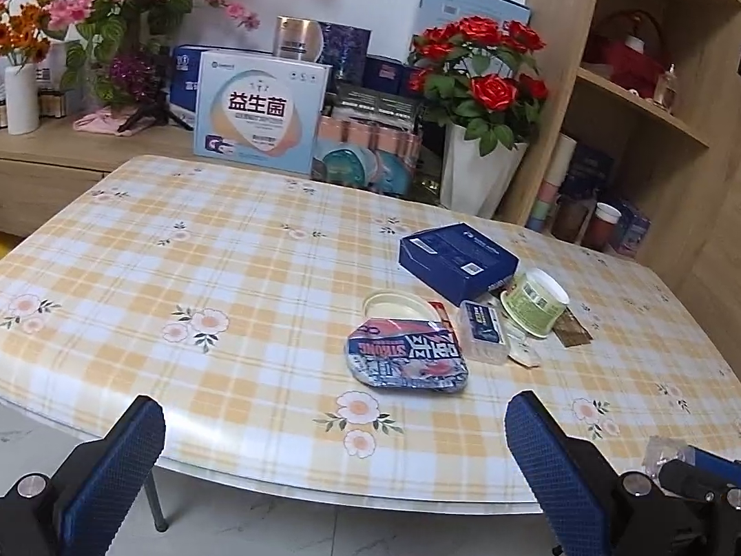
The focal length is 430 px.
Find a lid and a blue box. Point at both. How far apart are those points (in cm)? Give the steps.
Lid: pixel (394, 306), depth ≈ 50.3 cm
Blue box: pixel (455, 260), depth ≈ 55.3 cm
Offset in the image plane ≈ 10.8 cm
Depth offset = 55.3 - 50.3 = 5.0 cm
Distance = √(offset in the image plane² + depth offset²) = √(10.8² + 5.0²) = 11.9 cm
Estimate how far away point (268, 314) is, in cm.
44.9
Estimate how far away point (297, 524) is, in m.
0.708
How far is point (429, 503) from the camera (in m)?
0.314
